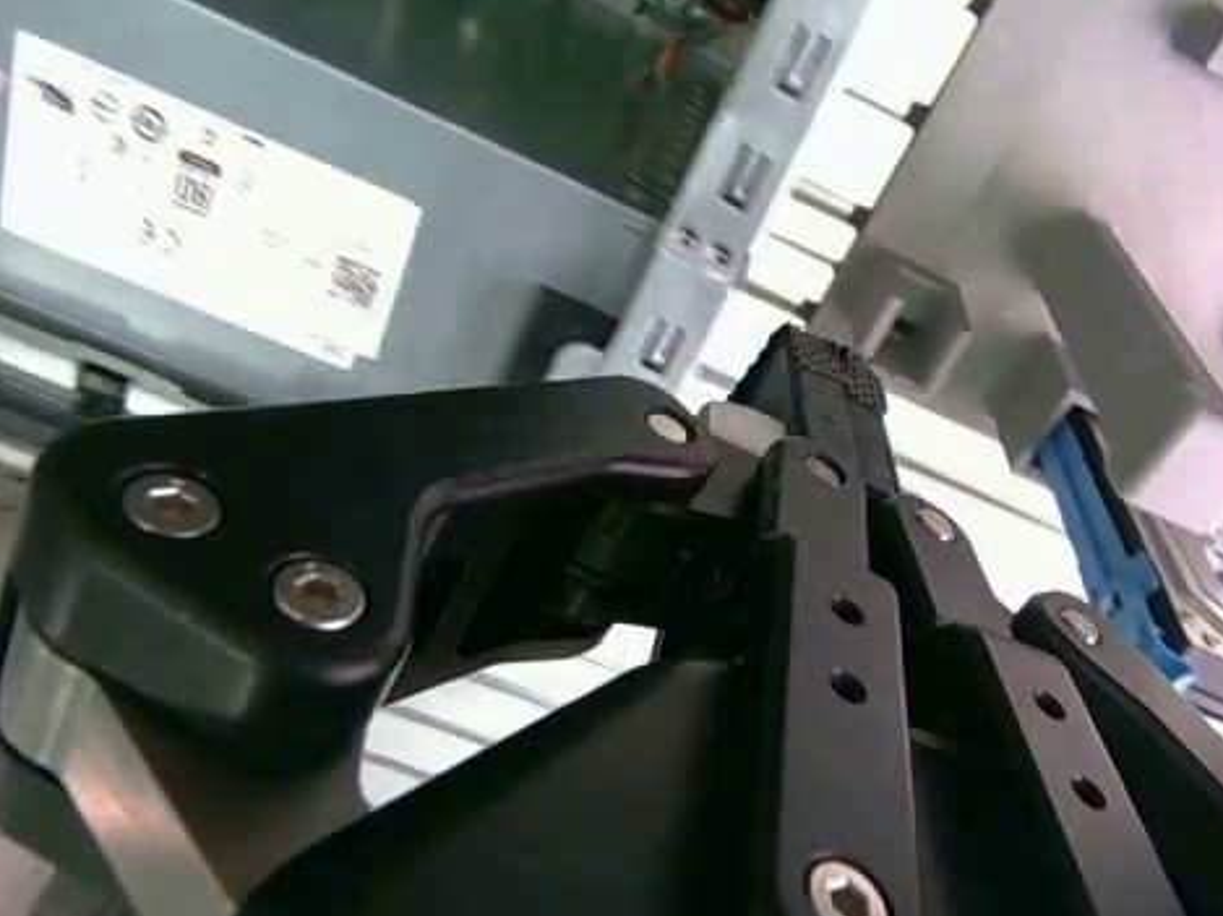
the white printed sticker located at 136,183 longest visible dimension (mm): 78
